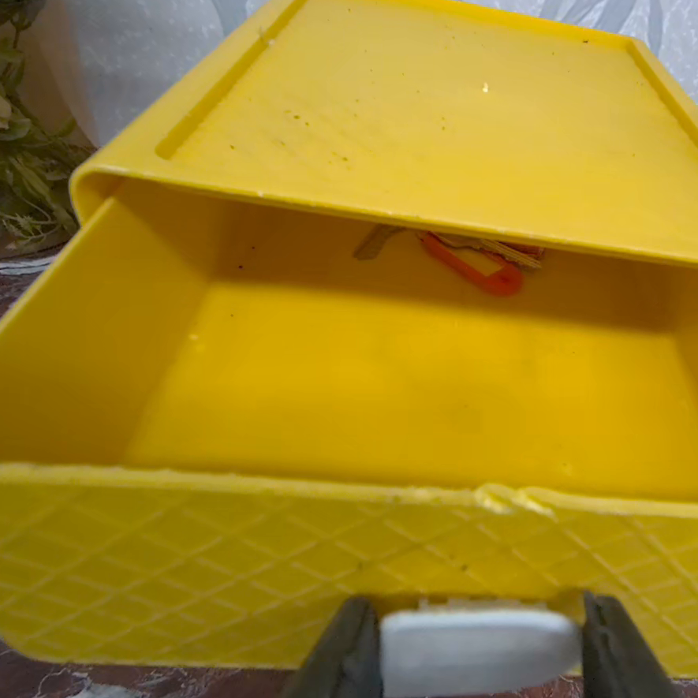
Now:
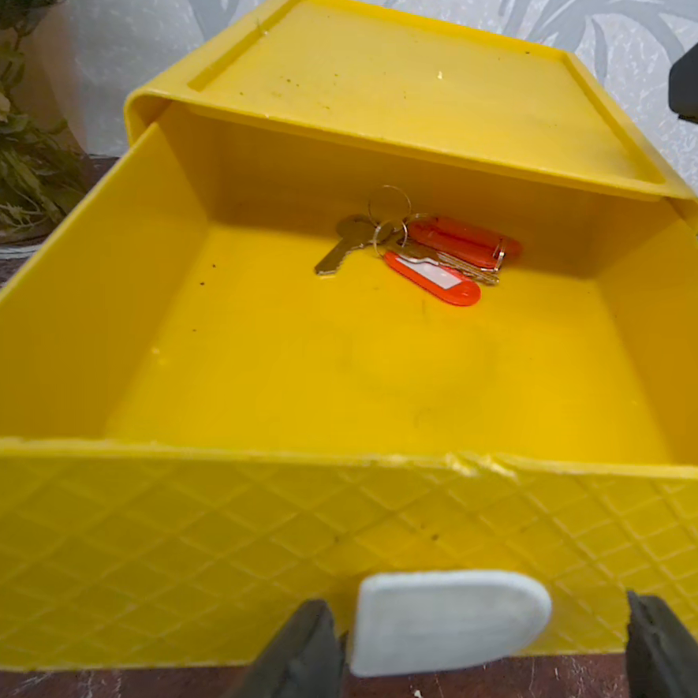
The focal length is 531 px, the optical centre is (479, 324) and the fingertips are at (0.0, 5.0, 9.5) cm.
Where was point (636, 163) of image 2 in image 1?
out of view
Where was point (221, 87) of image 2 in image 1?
[205, 140]
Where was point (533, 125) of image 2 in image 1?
[605, 156]
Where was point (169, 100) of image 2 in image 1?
[125, 177]
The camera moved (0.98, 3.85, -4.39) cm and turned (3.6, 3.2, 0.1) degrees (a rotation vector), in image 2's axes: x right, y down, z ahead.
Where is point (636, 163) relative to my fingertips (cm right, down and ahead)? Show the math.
Match in image 1: out of view, so can't triangulate
Depth by eye: about 21.3 cm
Right of the camera: about 6.3 cm
Down from the camera: about -6.1 cm
From the fingertips = (right, down, depth) - fingertips = (6.3, -6.1, 21.3) - (0.0, 5.0, 9.5) = (6.3, -11.1, 11.8) cm
Between the fingers? no
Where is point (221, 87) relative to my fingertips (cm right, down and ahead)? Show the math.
Match in image 1: (205, 140)
Lens distortion: small, but non-square pixels can throw off triangulation
Depth by eye: about 17.6 cm
Right of the camera: about -8.6 cm
Down from the camera: about -7.4 cm
From the fingertips = (right, down, depth) - fingertips = (-8.6, -7.4, 17.6) - (0.0, 5.0, 9.5) = (-8.6, -12.4, 8.1) cm
Between the fingers? no
